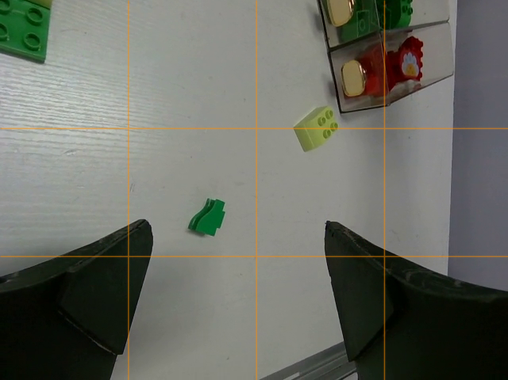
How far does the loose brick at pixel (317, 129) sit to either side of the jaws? 0.080 m right or so.
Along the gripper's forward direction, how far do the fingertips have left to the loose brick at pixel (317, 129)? 0.192 m or so.
